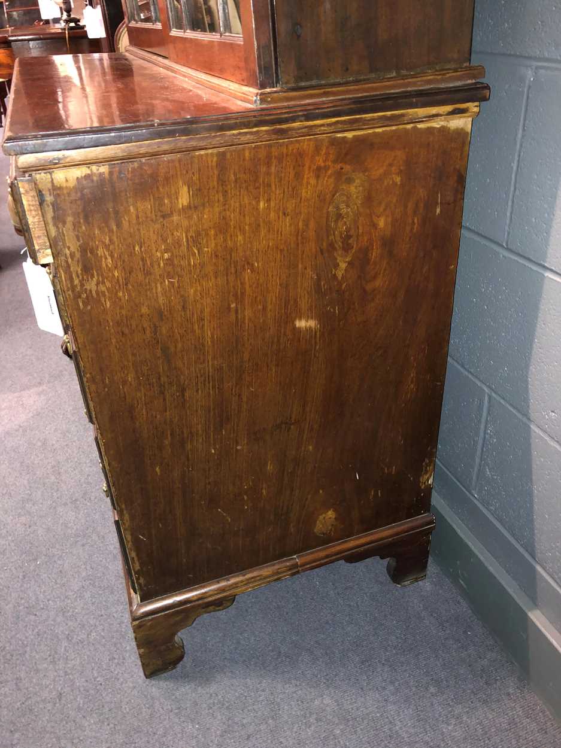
What is the distance between the camera and the white paper price tag at (42, 298)?
Options: 1.08 m | 4.44 m | 9.01 m | 2.19 m
Answer: 1.08 m
Estimate how far from the lens the spot at pixel (420, 337) is.
Options: 8.47 m | 1.90 m | 0.90 m | 4.01 m
Answer: 0.90 m
What distance is the spot at pixel (346, 504) from the camera at?
Options: 1.47 m | 0.98 m
Answer: 0.98 m
Please estimate how far the white paper price tag at (42, 298) lies from the spot at pixel (420, 337).
Options: 0.30 m | 0.47 m
Answer: 0.47 m
In this picture, how far from the camera is the spot at pixel (193, 197)?
Options: 0.49 m | 0.76 m
Answer: 0.76 m
What depth would a depth sensor at the camera report for the spot at pixel (344, 604)?
Options: 1.07 m | 5.11 m | 3.04 m | 1.81 m
Answer: 1.07 m
